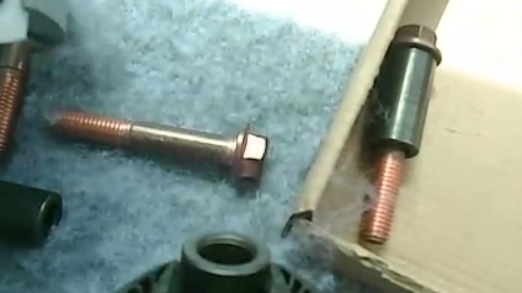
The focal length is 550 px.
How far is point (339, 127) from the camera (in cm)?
14.2
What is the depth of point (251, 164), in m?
0.179
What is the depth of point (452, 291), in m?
0.182
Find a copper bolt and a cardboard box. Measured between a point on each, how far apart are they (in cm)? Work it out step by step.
Copper bolt: pixel (240, 153), depth ≈ 17.7 cm
Cardboard box: pixel (509, 243), depth ≈ 18.8 cm
Difference in the image plane ≈ 9.5 cm
Depth difference = 18.8 − 17.7 = 1.1 cm
Straight-line distance = √(difference in the image plane² + depth difference²) = √(9.5² + 1.1²) = 9.6 cm
